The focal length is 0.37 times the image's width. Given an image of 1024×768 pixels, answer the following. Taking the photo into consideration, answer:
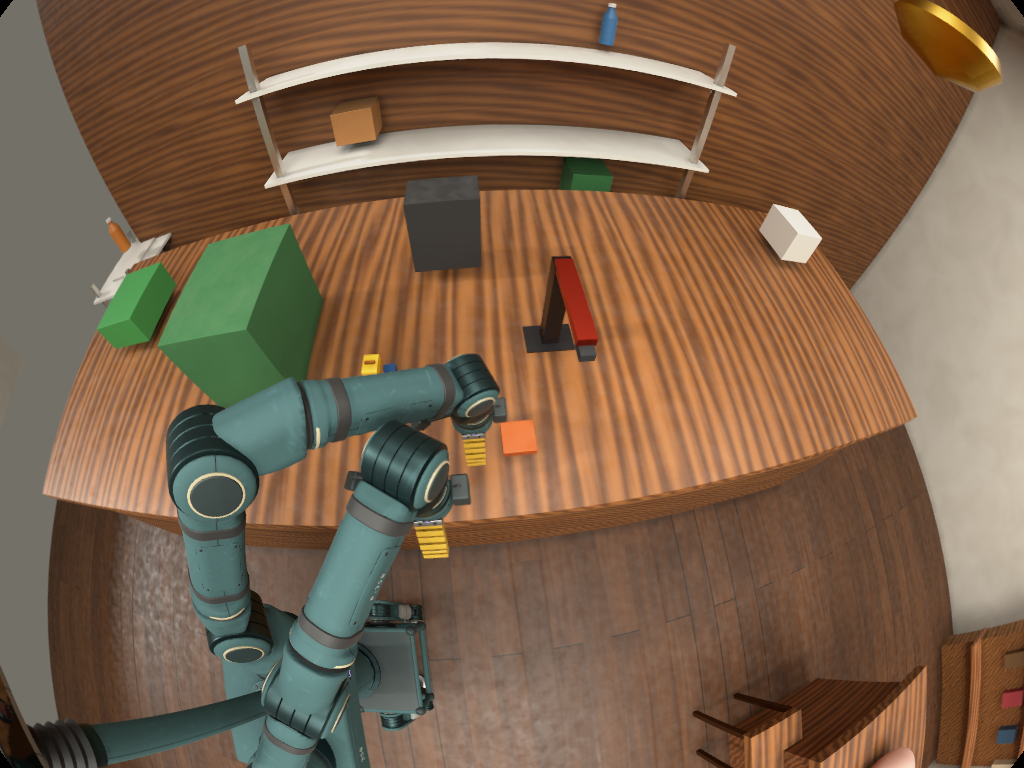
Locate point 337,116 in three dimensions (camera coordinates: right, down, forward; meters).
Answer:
(-0.637, -0.977, 1.043)

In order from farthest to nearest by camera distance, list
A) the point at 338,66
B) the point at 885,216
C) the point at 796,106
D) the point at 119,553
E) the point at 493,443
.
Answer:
the point at 885,216, the point at 119,553, the point at 796,106, the point at 338,66, the point at 493,443

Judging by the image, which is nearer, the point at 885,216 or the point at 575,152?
the point at 575,152

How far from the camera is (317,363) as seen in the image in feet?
2.853

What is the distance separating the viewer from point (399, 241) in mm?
1117

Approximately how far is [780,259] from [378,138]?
1709mm

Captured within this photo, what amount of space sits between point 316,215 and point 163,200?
1064mm

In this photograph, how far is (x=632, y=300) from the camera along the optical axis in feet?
3.360

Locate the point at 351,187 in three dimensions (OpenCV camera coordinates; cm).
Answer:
(-73.4, -89.8, 147.0)

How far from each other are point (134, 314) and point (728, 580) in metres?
2.611

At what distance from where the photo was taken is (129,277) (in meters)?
0.836

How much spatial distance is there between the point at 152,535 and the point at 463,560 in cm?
184.5

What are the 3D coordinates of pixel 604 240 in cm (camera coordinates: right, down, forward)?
(30.4, -47.1, 116.2)

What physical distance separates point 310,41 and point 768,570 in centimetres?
307.9

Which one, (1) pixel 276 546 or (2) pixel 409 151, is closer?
(2) pixel 409 151

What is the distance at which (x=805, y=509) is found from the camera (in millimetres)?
1623

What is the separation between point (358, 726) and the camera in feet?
1.652

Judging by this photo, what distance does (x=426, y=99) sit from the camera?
1181 millimetres

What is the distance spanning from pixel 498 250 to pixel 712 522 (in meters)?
1.578

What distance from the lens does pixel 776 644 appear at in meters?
1.252

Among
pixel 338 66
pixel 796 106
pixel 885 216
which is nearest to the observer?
pixel 338 66

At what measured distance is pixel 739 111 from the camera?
1.240 meters

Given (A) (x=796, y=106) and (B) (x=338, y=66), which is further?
(A) (x=796, y=106)
